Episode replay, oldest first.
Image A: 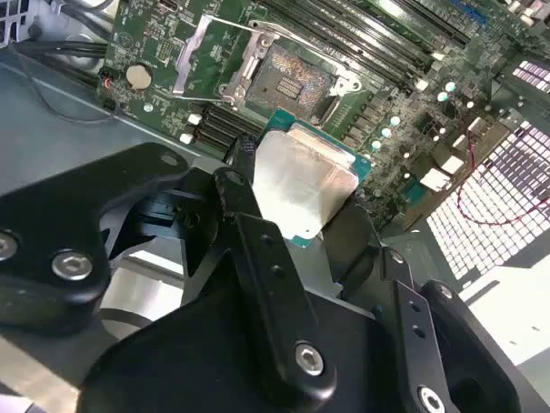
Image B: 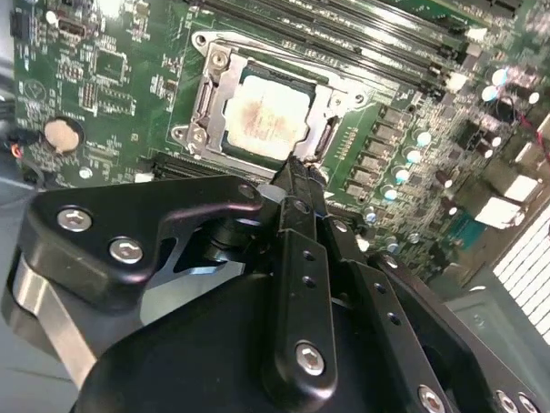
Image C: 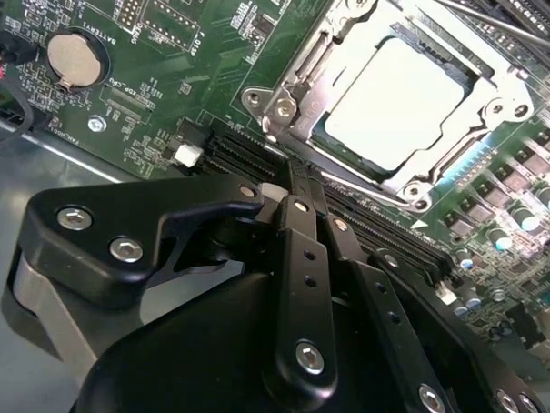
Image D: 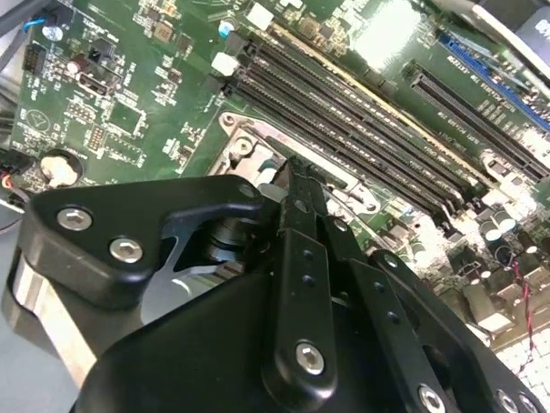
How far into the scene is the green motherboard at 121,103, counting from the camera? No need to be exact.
179 mm.
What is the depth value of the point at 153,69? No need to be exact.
168 mm.
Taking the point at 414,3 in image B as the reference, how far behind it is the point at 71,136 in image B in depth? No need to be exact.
43 mm.
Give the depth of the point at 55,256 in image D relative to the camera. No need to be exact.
65 mm.
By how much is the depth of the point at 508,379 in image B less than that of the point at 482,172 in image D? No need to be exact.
103 mm.
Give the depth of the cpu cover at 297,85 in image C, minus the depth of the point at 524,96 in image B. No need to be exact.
-62 mm.
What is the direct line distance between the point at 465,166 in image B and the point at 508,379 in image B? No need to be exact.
173 mm.
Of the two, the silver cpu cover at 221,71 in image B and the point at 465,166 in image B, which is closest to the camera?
The silver cpu cover at 221,71 in image B.
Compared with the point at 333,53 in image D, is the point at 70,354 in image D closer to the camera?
Yep.
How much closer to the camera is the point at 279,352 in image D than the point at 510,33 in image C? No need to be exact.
67 mm.
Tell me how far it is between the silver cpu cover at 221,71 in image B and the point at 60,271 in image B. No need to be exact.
156 mm.
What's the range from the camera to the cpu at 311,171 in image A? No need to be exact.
141 mm.
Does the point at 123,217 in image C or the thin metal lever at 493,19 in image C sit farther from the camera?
The thin metal lever at 493,19 in image C.
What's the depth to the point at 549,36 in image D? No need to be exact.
88 mm.
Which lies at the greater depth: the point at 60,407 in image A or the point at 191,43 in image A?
The point at 191,43 in image A.
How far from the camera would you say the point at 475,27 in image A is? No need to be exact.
268 mm.
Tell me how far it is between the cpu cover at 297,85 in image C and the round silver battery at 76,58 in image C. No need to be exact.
85 mm.
